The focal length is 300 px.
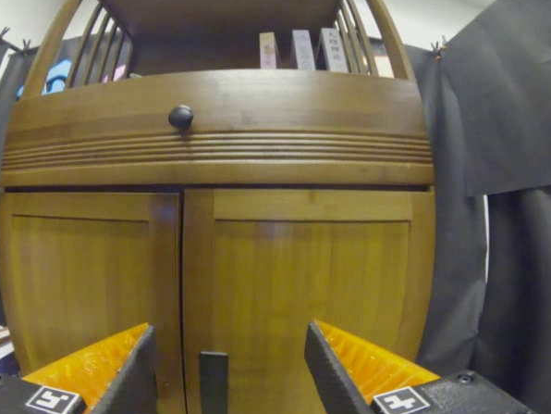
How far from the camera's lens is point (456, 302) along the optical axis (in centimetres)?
85.6

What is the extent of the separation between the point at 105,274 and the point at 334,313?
0.251m

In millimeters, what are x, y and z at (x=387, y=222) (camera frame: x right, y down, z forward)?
(121, 19, 304)

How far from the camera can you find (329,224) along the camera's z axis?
30.0 cm

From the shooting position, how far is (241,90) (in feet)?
1.011

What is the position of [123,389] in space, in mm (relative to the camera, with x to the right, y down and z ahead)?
(-54, 79, 81)

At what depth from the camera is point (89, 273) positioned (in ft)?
0.903

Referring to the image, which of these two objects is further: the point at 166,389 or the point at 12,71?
the point at 12,71

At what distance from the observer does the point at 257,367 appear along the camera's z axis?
11.18 inches

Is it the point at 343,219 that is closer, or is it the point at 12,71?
the point at 343,219

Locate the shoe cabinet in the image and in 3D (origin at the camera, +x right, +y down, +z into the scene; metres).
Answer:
(212, 148), at (-0.064, -0.068, 0.296)

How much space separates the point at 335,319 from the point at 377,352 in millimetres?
199

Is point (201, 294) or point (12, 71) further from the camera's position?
point (12, 71)

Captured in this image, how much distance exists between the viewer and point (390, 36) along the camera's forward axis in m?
0.358

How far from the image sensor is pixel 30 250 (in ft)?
0.875

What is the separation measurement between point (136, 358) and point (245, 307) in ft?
0.626

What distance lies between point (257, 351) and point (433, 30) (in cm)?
178.6

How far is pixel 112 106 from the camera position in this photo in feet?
0.969
